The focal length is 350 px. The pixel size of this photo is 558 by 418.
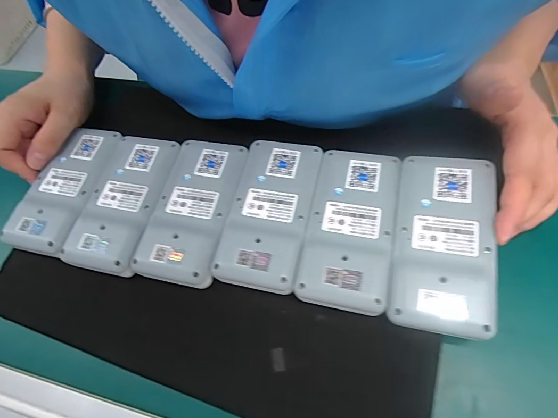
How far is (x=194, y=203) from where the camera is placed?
27.8 cm

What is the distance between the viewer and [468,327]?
0.685 ft

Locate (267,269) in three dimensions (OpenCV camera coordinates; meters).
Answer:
(-0.008, 0.042, 0.242)

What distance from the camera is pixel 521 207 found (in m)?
0.223

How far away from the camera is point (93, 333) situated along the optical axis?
26.5 centimetres

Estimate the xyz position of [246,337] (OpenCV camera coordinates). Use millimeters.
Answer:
(-22, 91, 246)

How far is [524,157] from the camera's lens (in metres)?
0.226

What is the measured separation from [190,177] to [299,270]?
12.1 cm

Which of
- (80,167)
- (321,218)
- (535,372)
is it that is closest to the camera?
(321,218)

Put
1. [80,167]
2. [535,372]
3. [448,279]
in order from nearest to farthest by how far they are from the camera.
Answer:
[448,279], [80,167], [535,372]

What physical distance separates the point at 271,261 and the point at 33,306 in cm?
20.1

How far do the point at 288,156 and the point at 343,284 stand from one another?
0.374ft

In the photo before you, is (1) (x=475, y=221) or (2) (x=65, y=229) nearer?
(1) (x=475, y=221)

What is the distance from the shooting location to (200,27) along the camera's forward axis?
213 millimetres

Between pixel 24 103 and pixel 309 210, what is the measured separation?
262 mm

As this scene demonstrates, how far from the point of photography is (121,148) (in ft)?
1.034

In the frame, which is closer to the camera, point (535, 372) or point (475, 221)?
point (475, 221)

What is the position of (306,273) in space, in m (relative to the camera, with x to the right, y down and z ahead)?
(0.019, 0.044, 0.239)

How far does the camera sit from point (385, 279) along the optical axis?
0.759ft

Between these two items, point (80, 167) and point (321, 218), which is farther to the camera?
point (80, 167)

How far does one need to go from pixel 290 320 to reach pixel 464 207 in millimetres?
142

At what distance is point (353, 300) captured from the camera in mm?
229
